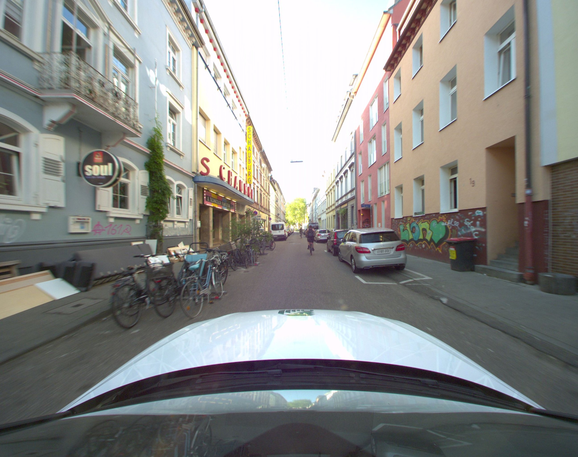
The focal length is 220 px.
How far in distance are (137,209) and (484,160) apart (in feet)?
38.9

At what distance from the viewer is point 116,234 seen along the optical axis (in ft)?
23.4

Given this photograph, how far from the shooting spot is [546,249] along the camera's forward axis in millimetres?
5069

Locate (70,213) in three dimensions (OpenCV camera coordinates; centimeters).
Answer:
(-587, -36, 571)

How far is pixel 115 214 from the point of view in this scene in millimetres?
6963

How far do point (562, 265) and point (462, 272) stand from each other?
6.86ft

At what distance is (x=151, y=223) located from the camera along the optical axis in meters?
8.81

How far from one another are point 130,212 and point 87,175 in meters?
2.31

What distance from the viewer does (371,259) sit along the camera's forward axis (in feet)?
23.4

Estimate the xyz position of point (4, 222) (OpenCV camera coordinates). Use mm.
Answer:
(-5899, -89, 4416)

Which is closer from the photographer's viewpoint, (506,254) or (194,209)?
(506,254)

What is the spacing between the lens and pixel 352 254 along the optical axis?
7798 mm

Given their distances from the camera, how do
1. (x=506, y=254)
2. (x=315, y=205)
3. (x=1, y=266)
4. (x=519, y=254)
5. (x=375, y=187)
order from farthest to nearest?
(x=315, y=205)
(x=375, y=187)
(x=506, y=254)
(x=519, y=254)
(x=1, y=266)

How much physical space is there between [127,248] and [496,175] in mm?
11666

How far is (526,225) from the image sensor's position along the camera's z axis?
5262 mm

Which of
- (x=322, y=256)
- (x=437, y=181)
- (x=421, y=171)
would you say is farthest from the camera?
(x=322, y=256)

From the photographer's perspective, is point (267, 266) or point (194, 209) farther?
point (194, 209)

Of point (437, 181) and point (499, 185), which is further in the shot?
point (437, 181)

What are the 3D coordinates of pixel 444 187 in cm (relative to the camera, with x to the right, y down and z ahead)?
(604, -156, 864)

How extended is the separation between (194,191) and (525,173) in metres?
13.4

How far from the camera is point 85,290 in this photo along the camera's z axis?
5.11 m

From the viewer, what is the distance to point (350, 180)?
78.5ft

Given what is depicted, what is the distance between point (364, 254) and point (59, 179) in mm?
8617
